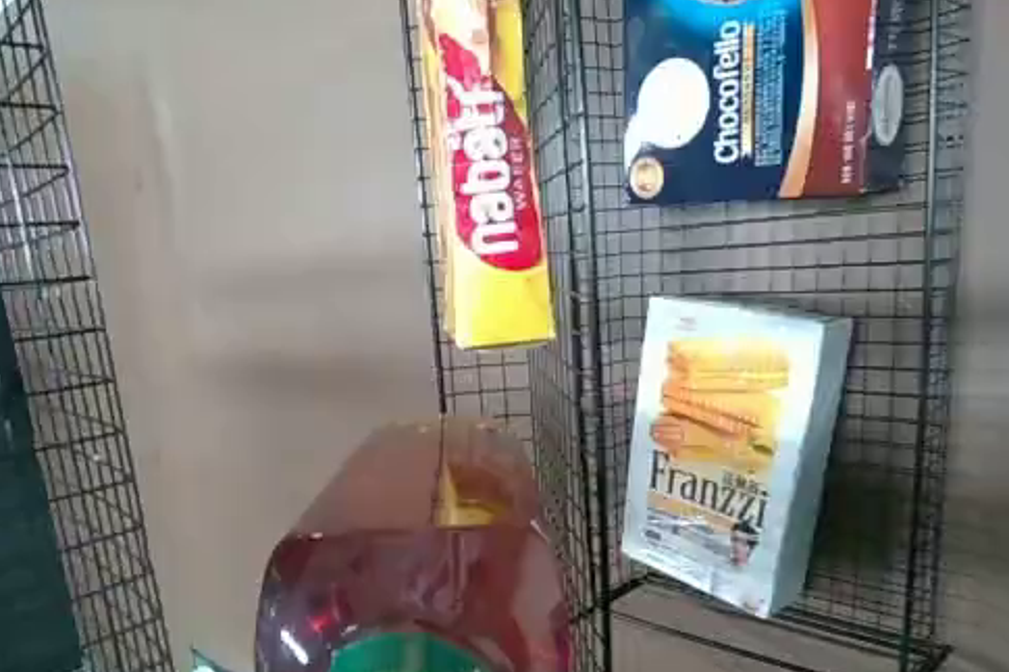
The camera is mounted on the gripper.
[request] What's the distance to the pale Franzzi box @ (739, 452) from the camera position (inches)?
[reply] Around 16.3 inches
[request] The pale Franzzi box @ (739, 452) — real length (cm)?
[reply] Around 15.8 centimetres
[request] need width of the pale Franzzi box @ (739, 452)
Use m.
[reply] Around 0.102 metres
